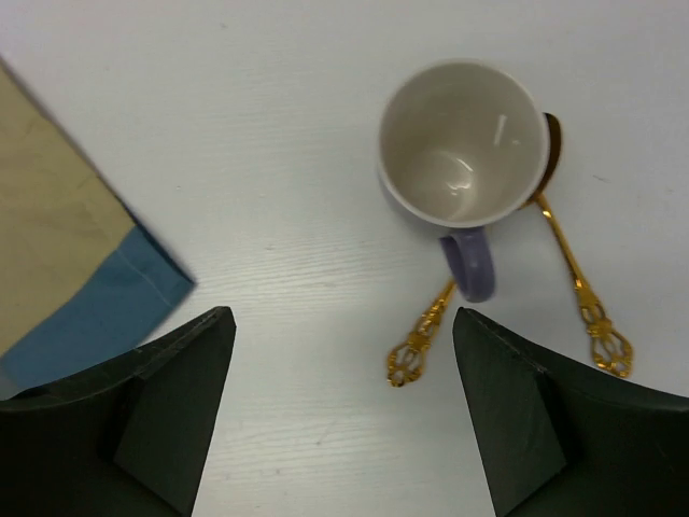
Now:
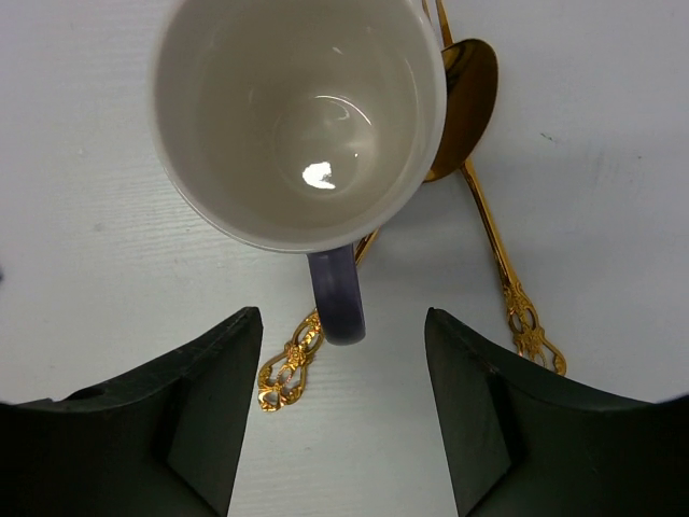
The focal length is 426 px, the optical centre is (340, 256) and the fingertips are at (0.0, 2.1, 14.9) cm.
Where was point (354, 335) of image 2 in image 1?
[488, 296]
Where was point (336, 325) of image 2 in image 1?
[476, 287]
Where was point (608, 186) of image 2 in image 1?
[649, 212]
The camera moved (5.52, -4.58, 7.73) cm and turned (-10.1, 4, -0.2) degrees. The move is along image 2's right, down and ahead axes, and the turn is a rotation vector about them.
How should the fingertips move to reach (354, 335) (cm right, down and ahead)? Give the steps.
In image 1: (488, 296)
Lens distortion: small
Without the rotation = (488, 296) rotated by (10.1, -4, 0.2) degrees = (455, 221)
Disparity in y = 221 − 335 = -114 px
Pixels from centre = 221 − 256 = -35 px
Depth = (focal length × move down − pixels from centre × move ahead) ÷ disparity = (426 × (-4.58) − (-35) × 7.73) ÷ (-114) = (-1951.08 − (-270.55)) ÷ (-114) = -1680.53 ÷ (-114) = 14.7 cm
Right of the camera = (x − centre x) × depth ÷ focal length = (354 − 340) × 14.7 ÷ 426 = 0.5 cm
Down from the camera = (y − centre y) × depth ÷ focal length = (335 − 256) × 14.7 ÷ 426 = 2.7 cm
Offset = (right, down, depth) − fingertips = (0.5, 2.7, 14.7) − (0.0, 2.1, 14.9) = (0.5, 0.6, -0.2) cm
Between the fingers? yes
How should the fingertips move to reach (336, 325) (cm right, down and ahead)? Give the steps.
In image 1: (476, 287)
Lens distortion: small
Without the rotation = (476, 287) rotated by (10.1, -4, 0.2) degrees = (444, 212)
Disparity in y = 212 − 325 = -113 px
Pixels from centre = 212 − 256 = -44 px
Depth = (focal length × move down − pixels from centre × move ahead) ÷ disparity = (426 × (-4.58) − (-44) × 7.73) ÷ (-113) = (-1951.08 − (-340.12)) ÷ (-113) = -1610.96 ÷ (-113) = 14.3 cm
Right of the camera = (x − centre x) × depth ÷ focal length = (336 − 340) × 14.3 ÷ 426 = -0.1 cm
Down from the camera = (y − centre y) × depth ÷ focal length = (325 − 256) × 14.3 ÷ 426 = 2.3 cm
Offset = (right, down, depth) − fingertips = (-0.1, 2.3, 14.3) − (0.0, 2.1, 14.9) = (-0.1, 0.2, -0.6) cm
Between the fingers? yes
